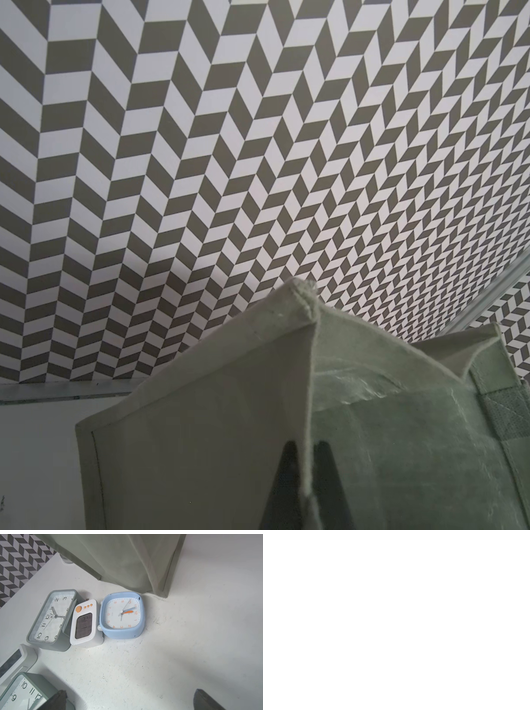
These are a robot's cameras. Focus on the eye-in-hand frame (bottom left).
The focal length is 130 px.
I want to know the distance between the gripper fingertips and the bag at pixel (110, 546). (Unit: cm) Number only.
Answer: 16.7
